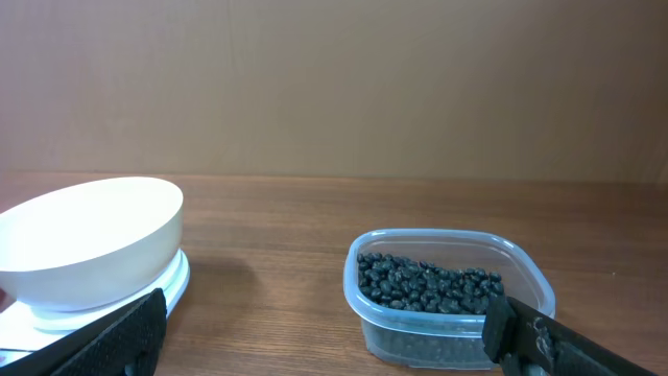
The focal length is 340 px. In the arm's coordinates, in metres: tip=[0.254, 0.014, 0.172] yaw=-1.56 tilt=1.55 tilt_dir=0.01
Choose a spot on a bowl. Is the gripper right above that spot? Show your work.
Bowl: at (91, 236)
Spot straight below the gripper: below the picture
Gap right in the picture ≈ -0.272 m
Gap up in the picture ≈ 0.245 m
Picture right, in the arm's axes = (cos(yaw), sin(yaw)) = (cos(-1.56), sin(-1.56)) = (0.011, -1.000)
Picture up, in the arm's axes = (-sin(yaw), cos(yaw)) = (1.000, 0.011)
Move = gap right · picture right + gap up · picture up = -0.272 · (0.011, -1.000) + 0.245 · (1.000, 0.011) = (0.242, 0.275) m
Goal = tip + move = (0.254, 0.014) + (0.242, 0.275) = (0.496, 0.289) m
Length of the move = √(0.242² + 0.275²) = 0.366 m
Lined up (within 0.02 m)? 0.366 ≥ 0.02, so no
